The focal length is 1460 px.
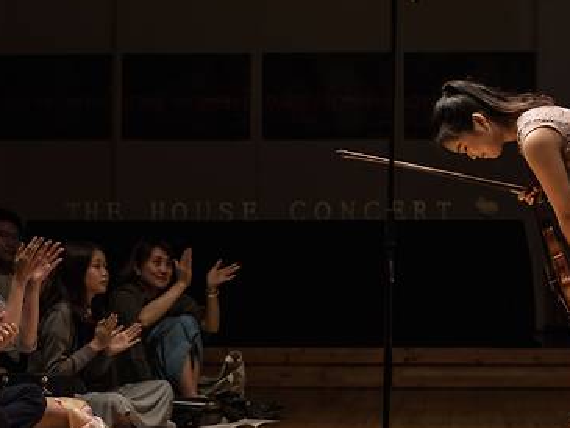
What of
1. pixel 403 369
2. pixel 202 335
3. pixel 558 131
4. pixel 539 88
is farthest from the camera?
pixel 539 88

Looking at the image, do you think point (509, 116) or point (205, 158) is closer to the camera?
point (509, 116)

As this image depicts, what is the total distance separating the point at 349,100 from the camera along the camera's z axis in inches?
430

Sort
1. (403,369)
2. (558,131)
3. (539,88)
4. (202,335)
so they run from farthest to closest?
1. (539,88)
2. (403,369)
3. (202,335)
4. (558,131)

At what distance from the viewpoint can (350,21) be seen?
11.0m

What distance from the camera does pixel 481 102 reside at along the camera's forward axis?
5.24 meters

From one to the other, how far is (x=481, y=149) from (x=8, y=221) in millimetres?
2878

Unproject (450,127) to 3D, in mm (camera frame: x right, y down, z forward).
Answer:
(589, -308, 5219)

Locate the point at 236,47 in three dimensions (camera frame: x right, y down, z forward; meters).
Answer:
(-0.36, -1.25, 11.03)

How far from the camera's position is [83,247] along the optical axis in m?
6.43

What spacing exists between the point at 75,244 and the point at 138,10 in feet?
16.2

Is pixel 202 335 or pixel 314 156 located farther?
pixel 314 156

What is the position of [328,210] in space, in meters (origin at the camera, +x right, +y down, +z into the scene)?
(0.32, -0.03, 10.85)

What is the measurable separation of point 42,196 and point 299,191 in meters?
1.94

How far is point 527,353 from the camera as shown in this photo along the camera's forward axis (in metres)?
8.76

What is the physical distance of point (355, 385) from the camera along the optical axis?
883 centimetres

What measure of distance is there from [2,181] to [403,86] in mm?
3105

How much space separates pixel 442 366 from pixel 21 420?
4.05 m

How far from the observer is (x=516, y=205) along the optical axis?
1062 centimetres

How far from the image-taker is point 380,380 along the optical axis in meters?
8.74

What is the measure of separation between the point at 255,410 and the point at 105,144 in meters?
4.44

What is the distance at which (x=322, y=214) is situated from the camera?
35.5ft

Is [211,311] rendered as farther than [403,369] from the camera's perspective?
No
